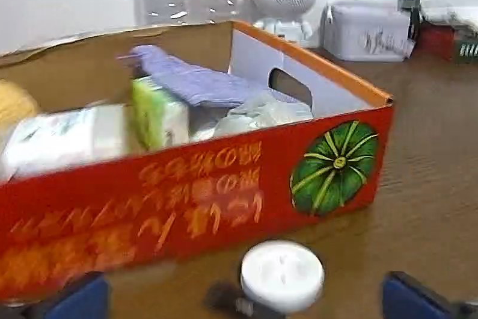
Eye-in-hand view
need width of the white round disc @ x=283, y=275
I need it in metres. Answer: 0.042
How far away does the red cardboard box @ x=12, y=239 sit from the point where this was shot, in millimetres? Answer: 180
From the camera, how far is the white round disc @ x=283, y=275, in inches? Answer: 8.4
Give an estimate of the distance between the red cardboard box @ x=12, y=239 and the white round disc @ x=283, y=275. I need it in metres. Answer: 0.128
